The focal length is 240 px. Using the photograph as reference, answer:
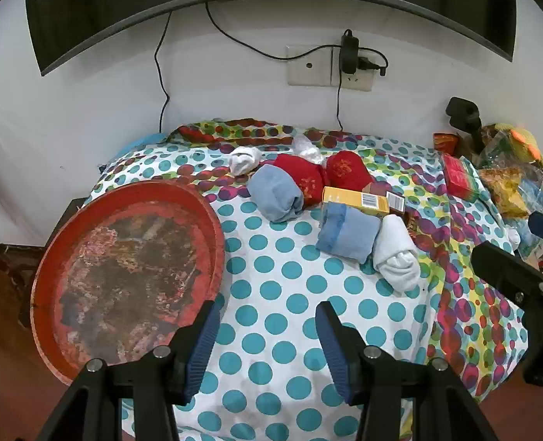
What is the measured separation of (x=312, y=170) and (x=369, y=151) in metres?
0.186

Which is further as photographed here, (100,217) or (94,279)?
(100,217)

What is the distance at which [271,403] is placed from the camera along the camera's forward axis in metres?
0.176

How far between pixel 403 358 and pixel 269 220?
0.247m

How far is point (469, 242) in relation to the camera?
288 millimetres

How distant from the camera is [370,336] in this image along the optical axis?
21.8 cm

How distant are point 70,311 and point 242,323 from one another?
0.262 meters

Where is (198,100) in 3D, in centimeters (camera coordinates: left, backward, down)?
(15.2, -44.7, -26.0)

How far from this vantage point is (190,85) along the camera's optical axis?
42.0 centimetres

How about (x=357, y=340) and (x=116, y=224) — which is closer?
(x=357, y=340)

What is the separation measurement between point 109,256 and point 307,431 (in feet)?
1.140

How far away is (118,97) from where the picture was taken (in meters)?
0.418

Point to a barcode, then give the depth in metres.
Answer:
[369, 200], 0.284 metres

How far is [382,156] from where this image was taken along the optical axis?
1.403ft

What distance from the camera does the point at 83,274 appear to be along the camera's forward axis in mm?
277

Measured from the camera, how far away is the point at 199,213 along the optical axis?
328 mm

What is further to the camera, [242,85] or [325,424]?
[242,85]

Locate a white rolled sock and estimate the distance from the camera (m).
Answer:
(397, 258), 0.234 m

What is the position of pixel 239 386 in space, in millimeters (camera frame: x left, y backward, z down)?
(30, -188, 160)
